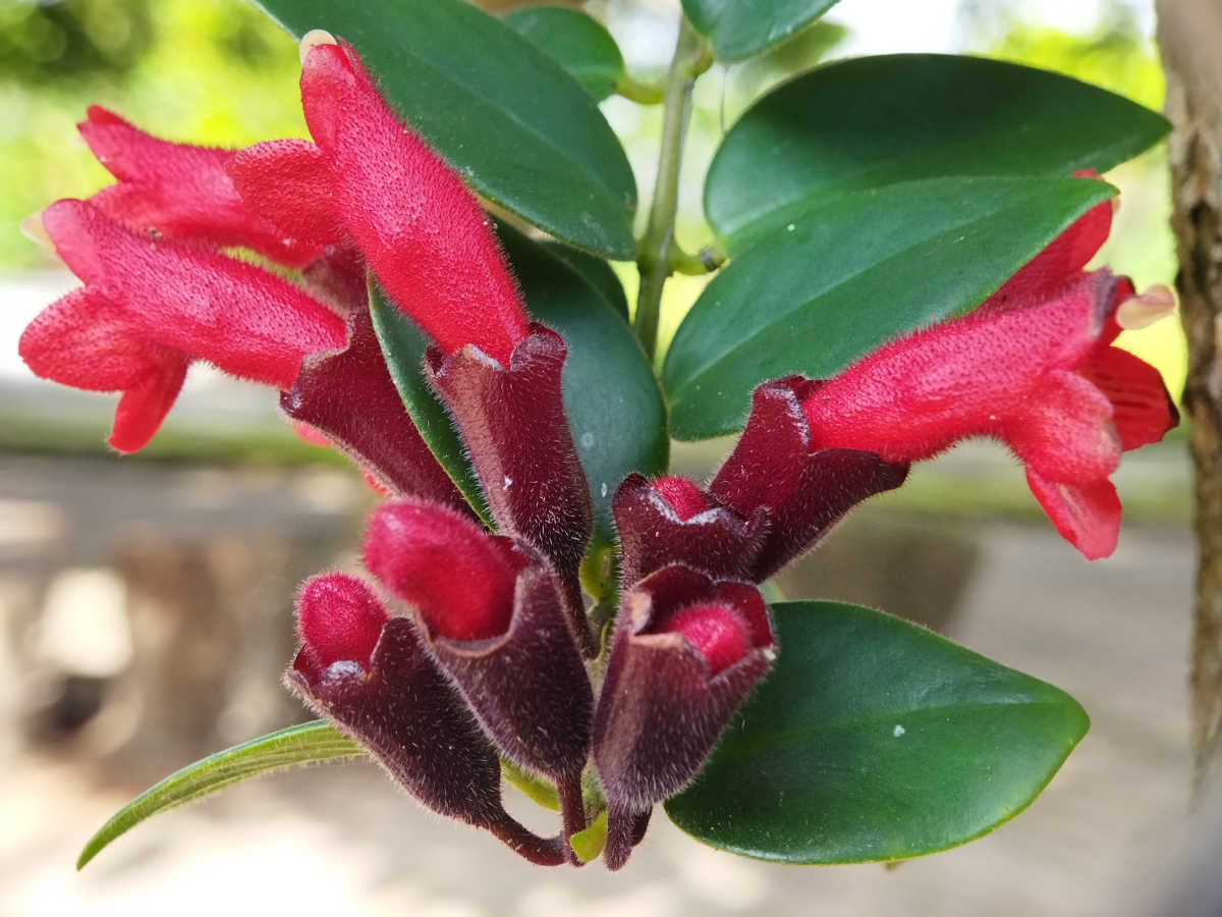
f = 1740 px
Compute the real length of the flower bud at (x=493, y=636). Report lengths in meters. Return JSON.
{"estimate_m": 0.032}
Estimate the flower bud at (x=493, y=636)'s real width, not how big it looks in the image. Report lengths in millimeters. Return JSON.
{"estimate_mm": 12}
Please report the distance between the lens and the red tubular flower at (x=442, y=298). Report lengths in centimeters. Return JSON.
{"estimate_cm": 16.5}
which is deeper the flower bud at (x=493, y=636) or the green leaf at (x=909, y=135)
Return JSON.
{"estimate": "green leaf"}
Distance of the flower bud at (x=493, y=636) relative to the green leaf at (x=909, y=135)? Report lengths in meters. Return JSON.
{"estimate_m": 0.087}
